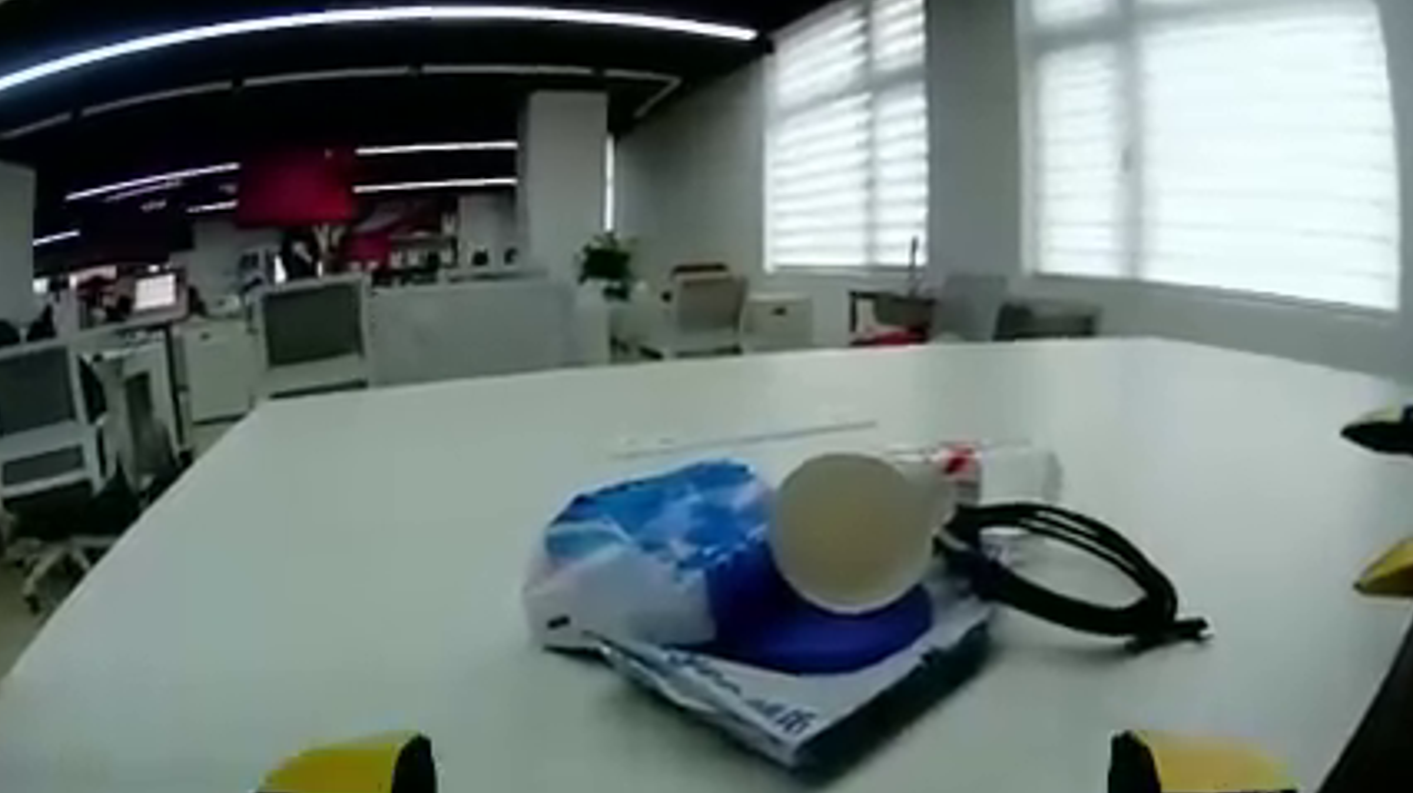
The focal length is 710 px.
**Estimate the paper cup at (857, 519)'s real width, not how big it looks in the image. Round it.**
7 centimeters.

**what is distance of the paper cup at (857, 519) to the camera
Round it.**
31 centimeters.

